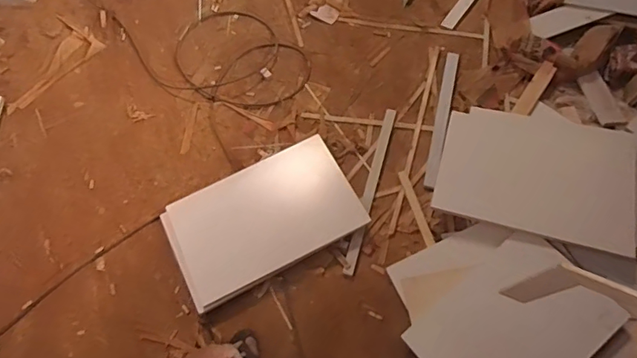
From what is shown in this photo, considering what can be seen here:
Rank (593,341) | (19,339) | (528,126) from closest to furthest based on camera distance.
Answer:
(593,341) < (19,339) < (528,126)

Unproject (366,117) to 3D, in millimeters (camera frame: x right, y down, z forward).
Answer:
(166, -213, 1626)

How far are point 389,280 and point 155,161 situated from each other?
0.843 metres

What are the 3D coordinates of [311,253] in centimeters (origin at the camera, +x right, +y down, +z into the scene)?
(-2.2, 22.2, 139.4)

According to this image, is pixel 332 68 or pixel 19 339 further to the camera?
pixel 332 68

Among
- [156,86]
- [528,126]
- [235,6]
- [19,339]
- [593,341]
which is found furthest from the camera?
[235,6]

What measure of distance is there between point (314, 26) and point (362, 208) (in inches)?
32.33

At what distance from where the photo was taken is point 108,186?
1.511 m

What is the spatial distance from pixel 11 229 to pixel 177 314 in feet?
1.962

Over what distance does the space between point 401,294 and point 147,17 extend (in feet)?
4.669

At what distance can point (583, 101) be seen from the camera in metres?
1.585

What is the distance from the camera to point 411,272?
1371mm

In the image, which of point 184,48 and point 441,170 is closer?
point 441,170

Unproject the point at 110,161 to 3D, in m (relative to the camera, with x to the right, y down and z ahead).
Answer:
(-0.687, -0.057, 1.541)

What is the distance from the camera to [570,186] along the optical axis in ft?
4.535

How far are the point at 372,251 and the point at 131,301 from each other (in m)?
0.733

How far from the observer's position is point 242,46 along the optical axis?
178.9 centimetres

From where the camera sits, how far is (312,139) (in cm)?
153.8

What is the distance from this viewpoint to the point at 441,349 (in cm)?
127.0

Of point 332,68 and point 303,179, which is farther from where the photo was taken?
point 332,68

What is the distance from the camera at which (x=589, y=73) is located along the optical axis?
1.628 m

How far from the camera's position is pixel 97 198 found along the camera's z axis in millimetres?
1495

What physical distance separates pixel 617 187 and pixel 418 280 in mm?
622
